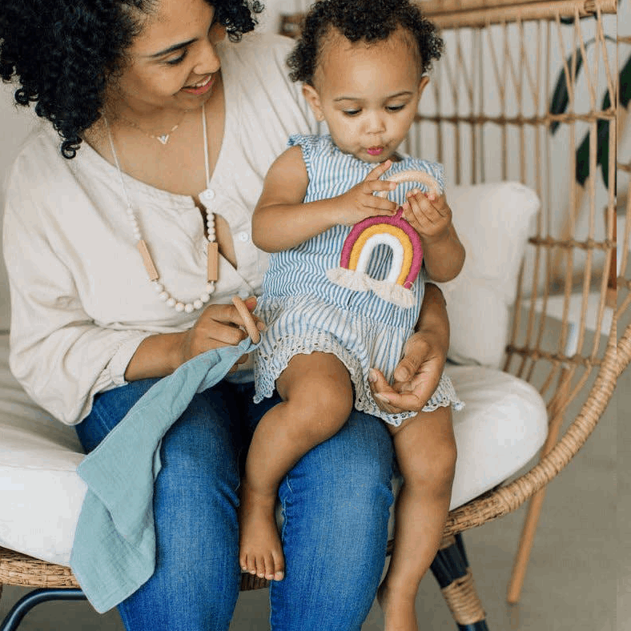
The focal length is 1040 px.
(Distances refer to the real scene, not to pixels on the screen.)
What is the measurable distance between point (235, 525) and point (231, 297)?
1.24ft

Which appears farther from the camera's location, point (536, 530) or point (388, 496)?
point (536, 530)

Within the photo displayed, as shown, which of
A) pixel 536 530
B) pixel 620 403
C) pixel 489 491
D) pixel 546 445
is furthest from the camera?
pixel 620 403

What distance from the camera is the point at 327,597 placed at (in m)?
1.14

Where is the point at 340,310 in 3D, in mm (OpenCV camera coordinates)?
(32, -7, 1305)

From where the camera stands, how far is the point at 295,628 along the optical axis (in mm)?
1158

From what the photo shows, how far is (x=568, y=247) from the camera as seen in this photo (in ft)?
5.38

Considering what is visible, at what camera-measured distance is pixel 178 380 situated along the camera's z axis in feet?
3.81

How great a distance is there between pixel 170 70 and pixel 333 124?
220mm

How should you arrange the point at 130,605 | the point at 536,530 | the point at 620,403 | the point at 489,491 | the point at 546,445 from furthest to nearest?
the point at 620,403, the point at 536,530, the point at 546,445, the point at 489,491, the point at 130,605

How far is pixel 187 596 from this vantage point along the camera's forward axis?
110 cm

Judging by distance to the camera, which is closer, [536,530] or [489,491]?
[489,491]

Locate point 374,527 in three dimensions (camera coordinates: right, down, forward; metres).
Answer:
(0.07, 0.24, 1.15)

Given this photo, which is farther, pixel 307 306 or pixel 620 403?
pixel 620 403

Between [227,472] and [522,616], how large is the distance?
88cm

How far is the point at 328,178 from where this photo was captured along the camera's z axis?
137 cm

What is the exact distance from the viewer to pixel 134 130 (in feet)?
4.82

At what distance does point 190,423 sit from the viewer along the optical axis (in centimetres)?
121

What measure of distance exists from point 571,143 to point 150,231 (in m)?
0.68

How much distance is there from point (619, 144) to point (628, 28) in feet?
0.67

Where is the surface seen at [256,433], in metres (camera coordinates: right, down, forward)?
(-0.07, 0.14, 1.20)

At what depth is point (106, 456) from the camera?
1.12 metres

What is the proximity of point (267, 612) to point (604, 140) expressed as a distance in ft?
3.63
